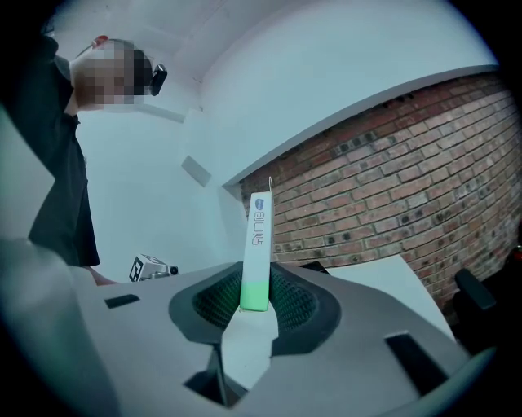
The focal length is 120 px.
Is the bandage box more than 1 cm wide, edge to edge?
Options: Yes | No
Yes
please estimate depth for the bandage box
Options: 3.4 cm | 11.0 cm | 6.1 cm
11.0 cm
